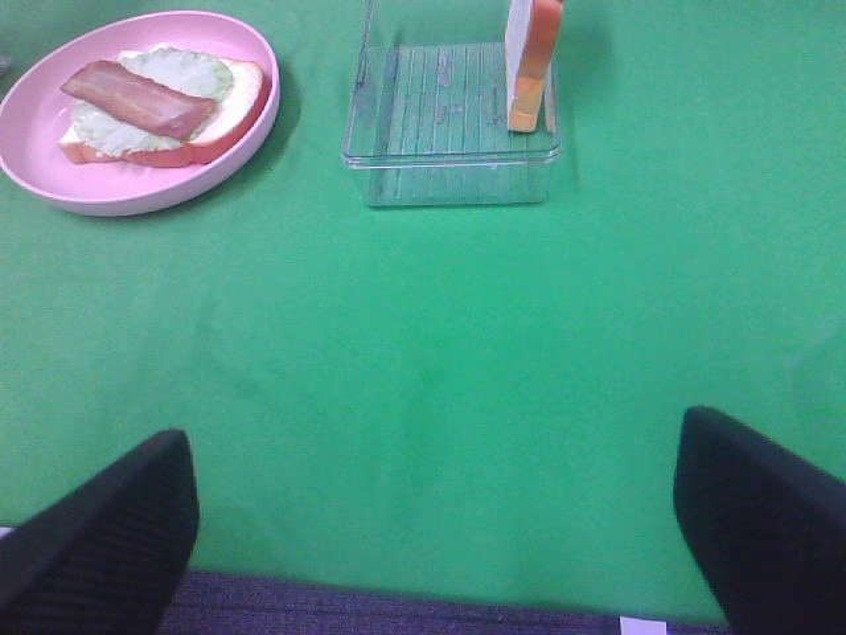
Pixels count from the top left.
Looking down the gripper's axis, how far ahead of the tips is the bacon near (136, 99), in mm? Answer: Something like 385 mm.
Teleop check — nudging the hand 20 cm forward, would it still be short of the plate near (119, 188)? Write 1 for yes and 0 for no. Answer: 1
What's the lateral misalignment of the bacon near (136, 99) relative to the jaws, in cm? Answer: It's 19.1 cm to the left.
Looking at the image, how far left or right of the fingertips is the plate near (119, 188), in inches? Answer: Maybe 7.9 in to the left.
